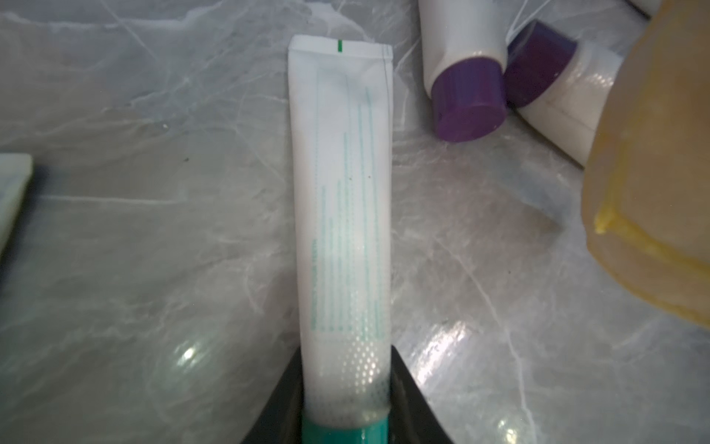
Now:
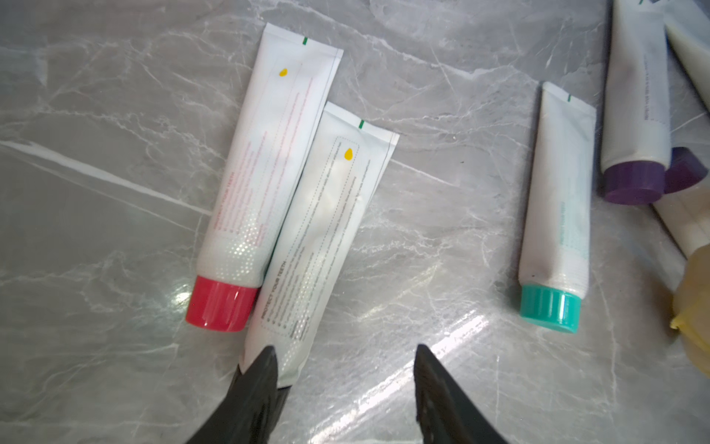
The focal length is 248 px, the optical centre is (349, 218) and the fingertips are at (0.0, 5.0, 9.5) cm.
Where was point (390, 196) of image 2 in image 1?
[54, 257]
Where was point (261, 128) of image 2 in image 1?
out of view
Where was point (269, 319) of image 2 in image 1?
out of view
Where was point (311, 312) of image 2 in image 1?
out of view
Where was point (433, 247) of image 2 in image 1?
[152, 316]
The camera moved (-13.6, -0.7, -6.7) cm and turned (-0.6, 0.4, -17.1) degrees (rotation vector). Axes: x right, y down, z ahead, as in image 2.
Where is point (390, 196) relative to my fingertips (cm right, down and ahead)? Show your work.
Match in image 1: (54, 257)
Lens distortion: small
Corrected for the turn = (54, 257) rotated by (0.6, -0.4, 17.1) degrees = (52, 165)
Disparity in x = 52 − 390 = -338 px
Pixels from centre = 52 − 349 = -297 px
Depth = (focal length × move right − pixels from centre × move ahead) / disparity = (248 × (-13.6) − (-297) × (-6.7)) / (-338) = (-3372.8 − 1989.9) / (-338) = -5362.7 / (-338) = 15.9 cm
Right of the camera = (x − centre x) × depth / focal length = (390 − 349) × 15.9 / 248 = 2.6 cm
Down from the camera = (y − centre y) × depth / focal length = (196 − 218) × 15.9 / 248 = -1.4 cm
From the fingertips = (right, down, depth) − fingertips = (2.6, -1.4, 15.9) − (0.0, 5.0, 9.5) = (2.6, -6.4, 6.4) cm
If I closed now, would that point be between the fingertips? no
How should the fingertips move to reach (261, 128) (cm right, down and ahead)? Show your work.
Match in image 1: out of view, so can't triangulate
Depth by eye ≈ 13.8 cm
Right of the camera ≈ -4.9 cm
Down from the camera ≈ -4.7 cm
From the fingertips = (right, down, depth) − fingertips = (-4.9, -4.7, 13.8) − (0.0, 5.0, 9.5) = (-4.9, -9.7, 4.3) cm
If I closed now, would that point be between the fingertips? no
